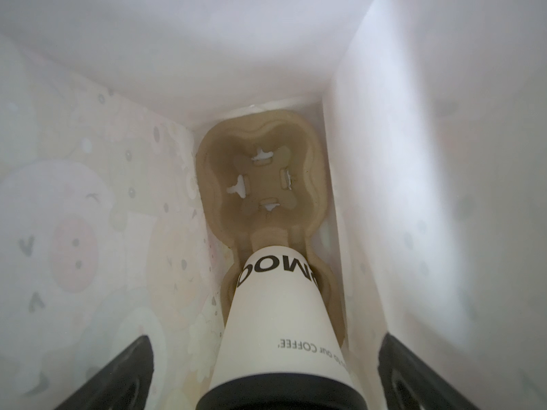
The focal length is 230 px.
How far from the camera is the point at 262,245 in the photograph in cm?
18.1

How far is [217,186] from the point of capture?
0.595 feet

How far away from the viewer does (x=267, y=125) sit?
0.548ft

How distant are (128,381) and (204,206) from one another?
0.12 meters

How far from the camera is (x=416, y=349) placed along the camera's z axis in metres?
0.09

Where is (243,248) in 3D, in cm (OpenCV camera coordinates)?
(-2.5, 3.4, 18.5)

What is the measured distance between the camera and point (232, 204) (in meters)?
0.19

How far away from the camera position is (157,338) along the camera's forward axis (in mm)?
121

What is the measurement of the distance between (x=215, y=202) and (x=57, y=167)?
0.10m

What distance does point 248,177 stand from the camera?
192mm

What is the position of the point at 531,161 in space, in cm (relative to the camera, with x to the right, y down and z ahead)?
(5.4, -0.9, 5.1)

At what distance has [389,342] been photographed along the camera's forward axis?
0.09 metres

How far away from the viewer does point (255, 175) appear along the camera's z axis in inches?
7.55

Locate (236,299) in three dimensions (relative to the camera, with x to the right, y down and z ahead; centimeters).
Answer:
(-2.2, 5.2, 13.1)
